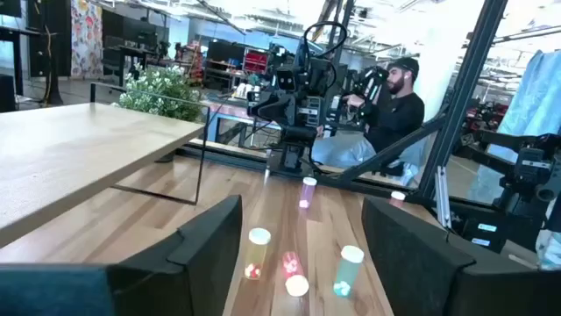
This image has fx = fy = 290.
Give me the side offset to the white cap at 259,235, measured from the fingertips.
3.9 centimetres left

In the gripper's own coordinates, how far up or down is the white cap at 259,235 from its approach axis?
15.2 centimetres down

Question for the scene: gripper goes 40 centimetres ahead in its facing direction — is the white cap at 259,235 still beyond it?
no

